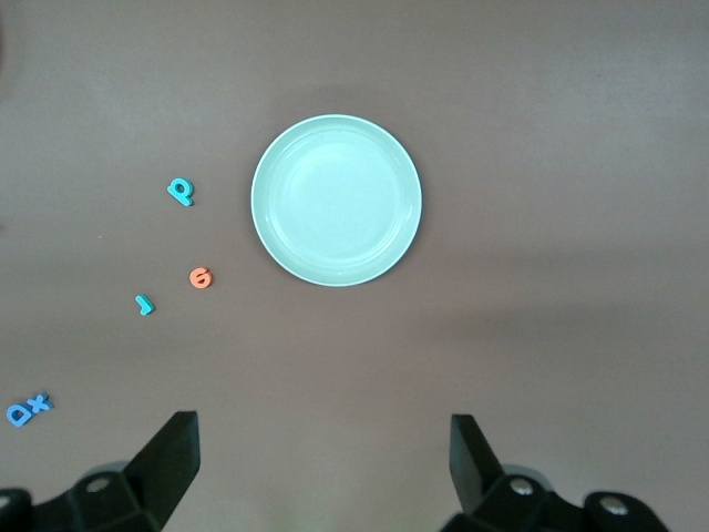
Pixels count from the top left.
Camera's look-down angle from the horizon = 77°
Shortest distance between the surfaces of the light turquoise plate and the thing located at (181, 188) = 3.0 in
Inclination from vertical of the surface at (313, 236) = 89°
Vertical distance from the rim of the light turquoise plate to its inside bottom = 0.8 in
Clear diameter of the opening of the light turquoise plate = 7.4 in
